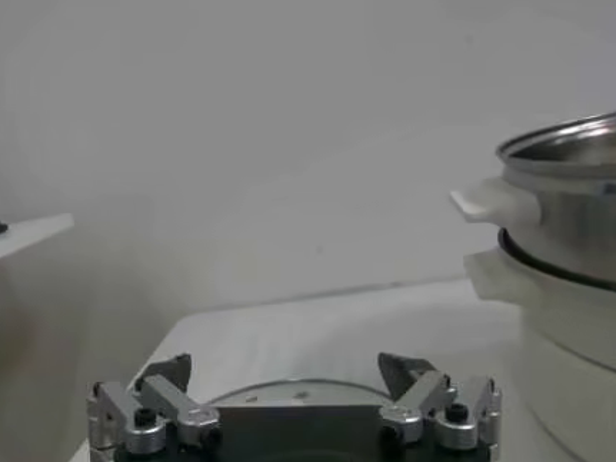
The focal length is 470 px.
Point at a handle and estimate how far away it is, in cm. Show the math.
Location: (493, 202)
Edges: (453, 202), (538, 202)
Size in the image = 538 - 453 = 85 px
Physical size ≈ 5.9 cm
Distance from the camera = focal length × physical size / size in the image = 470 × 5.9 / 85 = 32.6 cm
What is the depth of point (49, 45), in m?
0.70
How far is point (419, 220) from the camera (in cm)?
68.2
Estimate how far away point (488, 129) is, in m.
0.63
